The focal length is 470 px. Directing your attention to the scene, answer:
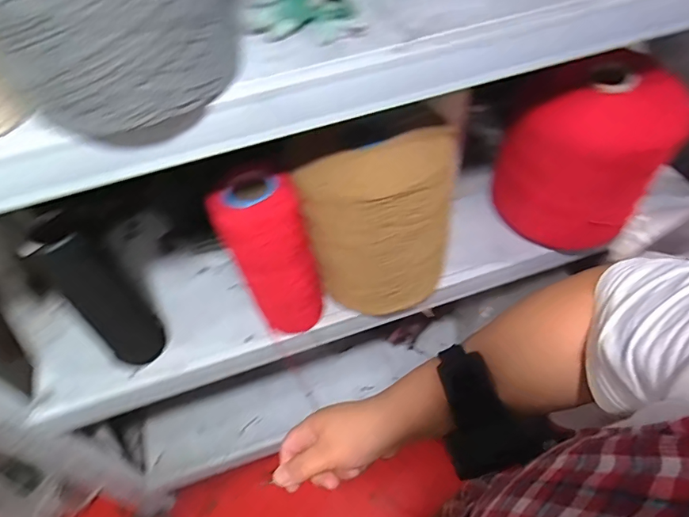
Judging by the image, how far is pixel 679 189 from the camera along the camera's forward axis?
0.984m

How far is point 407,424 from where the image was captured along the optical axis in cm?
36.1

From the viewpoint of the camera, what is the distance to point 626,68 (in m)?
0.763

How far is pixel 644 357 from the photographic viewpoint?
25.0 cm

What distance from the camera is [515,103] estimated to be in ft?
3.509

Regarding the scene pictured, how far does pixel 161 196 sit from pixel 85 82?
69.9 cm

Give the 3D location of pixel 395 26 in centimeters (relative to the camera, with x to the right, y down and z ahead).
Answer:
(5.9, -26.3, 55.4)

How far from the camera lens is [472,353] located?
367 millimetres

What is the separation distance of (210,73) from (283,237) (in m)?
0.255

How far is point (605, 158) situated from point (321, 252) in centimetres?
44.9

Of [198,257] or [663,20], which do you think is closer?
[663,20]

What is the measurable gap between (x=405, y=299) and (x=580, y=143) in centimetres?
36.3

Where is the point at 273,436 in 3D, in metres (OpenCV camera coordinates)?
(-0.179, 0.452, 1.155)

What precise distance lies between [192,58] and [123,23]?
0.214ft

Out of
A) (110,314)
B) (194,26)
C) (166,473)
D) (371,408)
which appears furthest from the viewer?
(166,473)

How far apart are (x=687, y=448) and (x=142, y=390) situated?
81.2cm

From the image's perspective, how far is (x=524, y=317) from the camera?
1.133ft

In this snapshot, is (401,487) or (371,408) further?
(401,487)

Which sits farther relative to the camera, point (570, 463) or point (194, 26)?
point (194, 26)

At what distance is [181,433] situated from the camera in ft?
3.701

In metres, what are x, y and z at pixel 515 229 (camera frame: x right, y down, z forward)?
(0.338, -0.054, 0.916)

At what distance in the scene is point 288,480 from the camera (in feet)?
1.239

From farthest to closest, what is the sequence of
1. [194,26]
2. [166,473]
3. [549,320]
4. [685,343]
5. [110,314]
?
[166,473] > [110,314] > [194,26] > [549,320] > [685,343]
